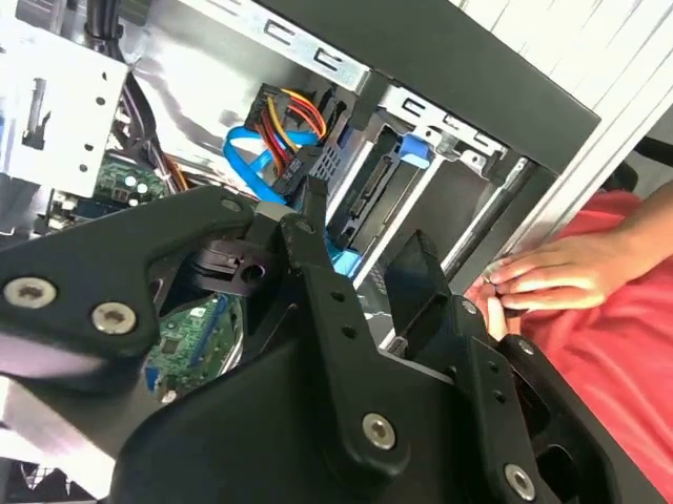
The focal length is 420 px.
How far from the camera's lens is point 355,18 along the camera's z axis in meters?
0.16

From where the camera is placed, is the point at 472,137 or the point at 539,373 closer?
the point at 539,373

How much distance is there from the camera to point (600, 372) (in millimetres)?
651

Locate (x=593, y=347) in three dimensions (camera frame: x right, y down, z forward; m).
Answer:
(0.418, 0.157, 0.666)

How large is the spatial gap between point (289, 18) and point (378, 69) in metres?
0.04

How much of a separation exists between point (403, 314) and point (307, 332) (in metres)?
0.06

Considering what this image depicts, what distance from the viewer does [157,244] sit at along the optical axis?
82 millimetres

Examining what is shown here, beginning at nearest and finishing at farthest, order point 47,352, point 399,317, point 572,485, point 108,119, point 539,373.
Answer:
1. point 47,352
2. point 572,485
3. point 539,373
4. point 399,317
5. point 108,119

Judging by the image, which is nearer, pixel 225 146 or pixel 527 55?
pixel 225 146

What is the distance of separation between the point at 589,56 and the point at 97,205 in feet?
1.52

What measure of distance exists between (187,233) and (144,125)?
150 mm

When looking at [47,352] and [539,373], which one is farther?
[539,373]

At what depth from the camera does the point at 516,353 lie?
0.11 meters

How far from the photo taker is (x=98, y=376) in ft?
0.20

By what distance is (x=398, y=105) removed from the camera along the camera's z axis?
0.19 meters

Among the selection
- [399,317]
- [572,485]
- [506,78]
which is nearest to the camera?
[572,485]

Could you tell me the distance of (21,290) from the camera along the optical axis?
2.39 inches

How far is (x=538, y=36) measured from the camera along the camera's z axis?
0.37 metres

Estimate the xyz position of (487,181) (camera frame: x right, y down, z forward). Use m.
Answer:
(0.092, -0.042, 0.251)

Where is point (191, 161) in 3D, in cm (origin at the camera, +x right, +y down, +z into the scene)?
(-12.0, -7.5, 35.1)

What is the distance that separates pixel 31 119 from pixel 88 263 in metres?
0.13

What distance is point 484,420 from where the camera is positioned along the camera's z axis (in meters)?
0.07

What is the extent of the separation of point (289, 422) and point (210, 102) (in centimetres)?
31.2
